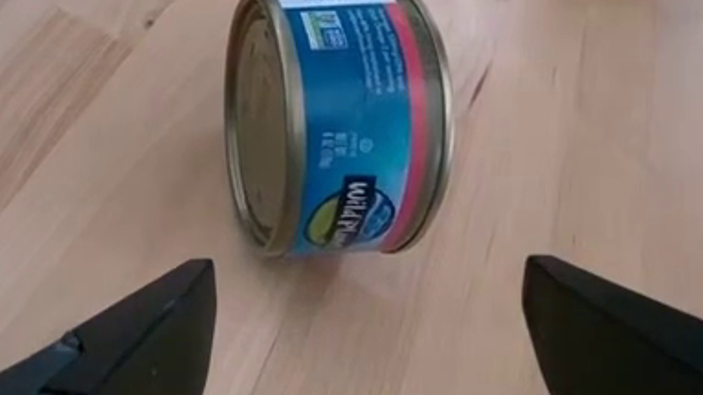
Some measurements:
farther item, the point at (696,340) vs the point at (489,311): The point at (489,311).
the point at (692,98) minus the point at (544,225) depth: 9.2 cm.
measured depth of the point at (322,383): 19.2 cm.
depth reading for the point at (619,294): 9.1 cm.
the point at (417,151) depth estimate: 15.2 cm.
